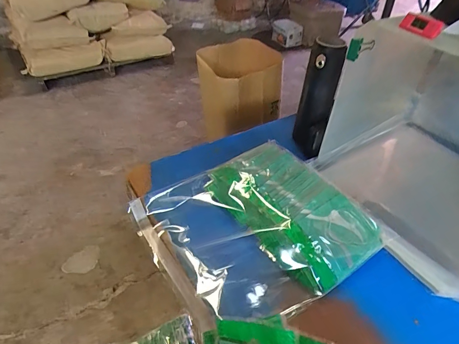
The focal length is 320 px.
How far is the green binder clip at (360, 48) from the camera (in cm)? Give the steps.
Edges: (348, 47), (373, 47)
True size: about 4.0 cm
Size in pixels = 373 - 348 = 25 px
Depth = focal length * true size / size in pixels = 320 * 4.0 / 25 = 51.2 cm
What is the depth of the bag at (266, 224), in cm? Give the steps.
Edges: (215, 165), (321, 296)
True size: about 25.5 cm
Size in pixels = sqrt((321 - 215)^2 + (296 - 165)^2) = 169 px
Depth = focal length * true size / size in pixels = 320 * 25.5 / 169 = 48.3 cm
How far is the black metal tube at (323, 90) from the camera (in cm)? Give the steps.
Edges: (332, 37), (304, 155)
True size: about 22.5 cm
Size in pixels = sqrt((332 - 304)^2 + (155 - 37)^2) = 121 px
Depth = focal length * true size / size in pixels = 320 * 22.5 / 121 = 59.5 cm
